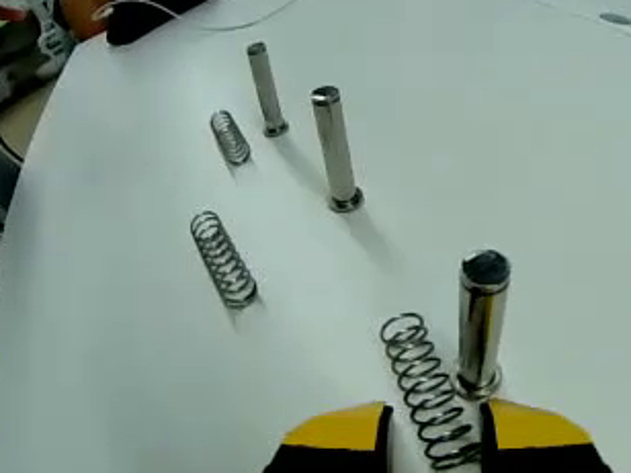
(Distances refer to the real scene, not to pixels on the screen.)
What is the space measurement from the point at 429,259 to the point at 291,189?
0.084 meters

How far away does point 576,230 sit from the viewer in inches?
6.24

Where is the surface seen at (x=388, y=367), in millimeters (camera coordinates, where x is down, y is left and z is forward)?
(44, -23, 140)

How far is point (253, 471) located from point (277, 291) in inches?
2.88

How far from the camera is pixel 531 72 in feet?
0.865

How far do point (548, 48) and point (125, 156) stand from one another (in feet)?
1.118

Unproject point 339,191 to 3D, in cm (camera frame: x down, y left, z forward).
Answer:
(-2.0, -1.0, 19.3)

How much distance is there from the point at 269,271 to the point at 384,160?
86mm

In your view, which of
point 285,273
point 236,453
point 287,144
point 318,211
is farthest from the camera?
point 287,144

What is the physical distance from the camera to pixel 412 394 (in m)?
0.130

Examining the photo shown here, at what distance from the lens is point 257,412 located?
0.139 m

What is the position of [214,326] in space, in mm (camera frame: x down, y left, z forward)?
(36, 42, 169)

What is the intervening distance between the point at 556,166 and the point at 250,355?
167mm

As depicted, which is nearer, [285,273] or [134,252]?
[285,273]

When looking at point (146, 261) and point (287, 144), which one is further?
point (287, 144)

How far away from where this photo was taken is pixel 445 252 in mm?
168

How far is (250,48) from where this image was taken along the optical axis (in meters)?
0.228

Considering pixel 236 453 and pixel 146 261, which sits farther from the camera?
pixel 146 261

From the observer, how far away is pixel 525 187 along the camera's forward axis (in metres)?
0.184

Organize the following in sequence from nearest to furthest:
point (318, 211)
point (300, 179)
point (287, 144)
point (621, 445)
point (621, 445) < point (318, 211) < point (300, 179) < point (287, 144)

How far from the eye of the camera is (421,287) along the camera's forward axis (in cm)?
16.0

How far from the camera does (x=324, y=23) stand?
420 mm

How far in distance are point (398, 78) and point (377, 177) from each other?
11.6 cm
